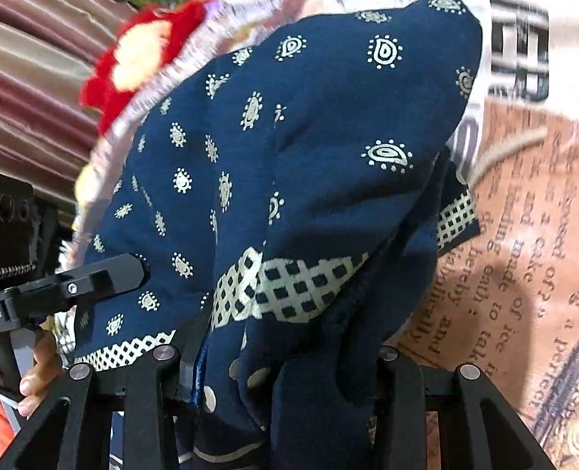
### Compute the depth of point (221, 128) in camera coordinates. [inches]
3.4 in

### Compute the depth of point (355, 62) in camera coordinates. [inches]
2.5 in

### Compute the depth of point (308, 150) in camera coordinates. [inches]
2.7 in

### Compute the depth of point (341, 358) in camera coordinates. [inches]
3.0 in

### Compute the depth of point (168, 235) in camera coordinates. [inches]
4.8 in

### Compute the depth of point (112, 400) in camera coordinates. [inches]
2.4 in

